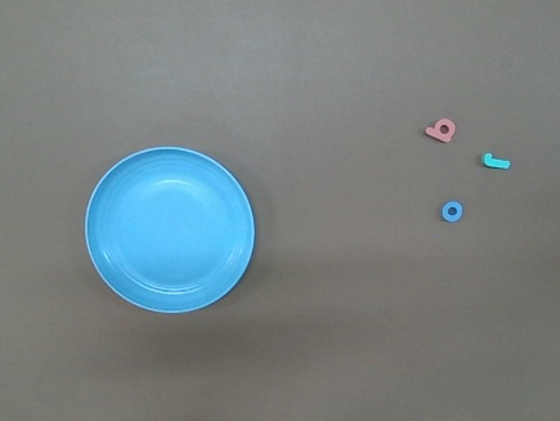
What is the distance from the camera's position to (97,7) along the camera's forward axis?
56.1 cm

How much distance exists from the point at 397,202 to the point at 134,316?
1.167ft

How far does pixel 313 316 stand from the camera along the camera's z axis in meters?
0.63

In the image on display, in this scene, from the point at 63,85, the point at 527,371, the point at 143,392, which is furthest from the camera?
the point at 527,371

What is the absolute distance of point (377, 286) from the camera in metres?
0.63

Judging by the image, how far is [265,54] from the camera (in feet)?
1.92

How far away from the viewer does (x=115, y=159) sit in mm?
585

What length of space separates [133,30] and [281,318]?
0.39 metres

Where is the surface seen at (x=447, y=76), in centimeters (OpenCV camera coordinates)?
(19.4, -15.5, 60.5)

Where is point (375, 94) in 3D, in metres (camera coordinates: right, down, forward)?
(0.110, -0.134, 0.601)

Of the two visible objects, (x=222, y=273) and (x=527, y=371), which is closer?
(x=222, y=273)

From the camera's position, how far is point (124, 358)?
2.031ft

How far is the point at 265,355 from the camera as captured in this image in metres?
0.63

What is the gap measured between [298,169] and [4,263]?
1.240ft

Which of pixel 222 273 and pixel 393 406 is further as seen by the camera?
pixel 393 406

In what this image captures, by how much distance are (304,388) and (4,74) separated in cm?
52.9

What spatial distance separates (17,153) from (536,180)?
62.6cm

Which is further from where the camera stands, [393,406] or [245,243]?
[393,406]

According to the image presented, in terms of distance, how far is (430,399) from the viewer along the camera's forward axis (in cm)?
66.1

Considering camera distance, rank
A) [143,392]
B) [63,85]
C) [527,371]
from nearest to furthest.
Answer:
[63,85] → [143,392] → [527,371]

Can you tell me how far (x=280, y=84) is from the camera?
0.59m

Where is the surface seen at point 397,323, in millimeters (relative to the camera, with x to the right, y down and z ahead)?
(150, 146, 642)

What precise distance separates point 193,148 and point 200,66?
0.307ft
